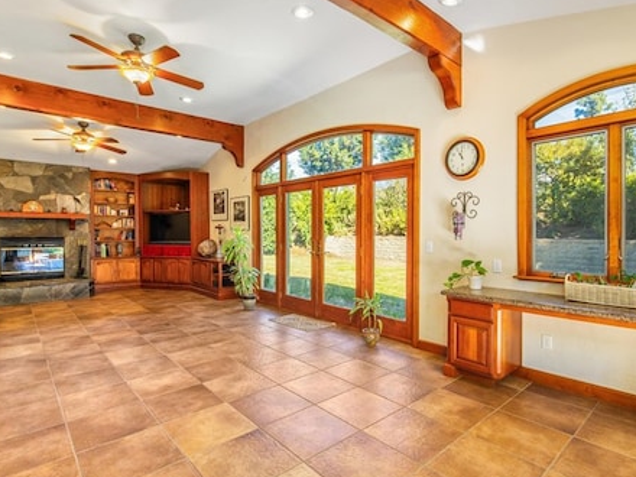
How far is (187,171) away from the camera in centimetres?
855

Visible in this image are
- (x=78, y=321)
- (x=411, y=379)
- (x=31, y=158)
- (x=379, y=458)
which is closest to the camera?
(x=379, y=458)

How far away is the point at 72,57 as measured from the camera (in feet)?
14.2

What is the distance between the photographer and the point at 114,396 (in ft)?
9.97

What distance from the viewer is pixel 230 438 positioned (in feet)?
7.85

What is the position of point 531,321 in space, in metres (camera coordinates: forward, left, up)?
(3.32, -1.96, -0.77)

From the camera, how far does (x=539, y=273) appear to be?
330cm

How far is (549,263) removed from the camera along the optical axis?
10.7 feet

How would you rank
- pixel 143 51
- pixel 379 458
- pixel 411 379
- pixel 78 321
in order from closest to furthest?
pixel 379 458
pixel 411 379
pixel 143 51
pixel 78 321

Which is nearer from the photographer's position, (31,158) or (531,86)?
(531,86)

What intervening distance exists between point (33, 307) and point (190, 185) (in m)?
3.67

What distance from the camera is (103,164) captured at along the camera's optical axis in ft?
27.3

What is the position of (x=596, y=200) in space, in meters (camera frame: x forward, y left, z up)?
(3.03, -2.32, 0.32)

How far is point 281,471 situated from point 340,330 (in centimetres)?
296

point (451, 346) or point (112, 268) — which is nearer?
point (451, 346)

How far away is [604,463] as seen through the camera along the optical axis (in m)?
2.08

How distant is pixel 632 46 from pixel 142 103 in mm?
6004

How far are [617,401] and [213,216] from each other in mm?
7389

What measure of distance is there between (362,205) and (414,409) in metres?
2.73

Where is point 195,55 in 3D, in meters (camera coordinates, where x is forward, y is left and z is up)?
(4.28, 1.36, 2.04)

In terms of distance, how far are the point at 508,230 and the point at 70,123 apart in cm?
680

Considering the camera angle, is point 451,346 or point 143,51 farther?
point 143,51

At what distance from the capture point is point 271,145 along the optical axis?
21.5 ft
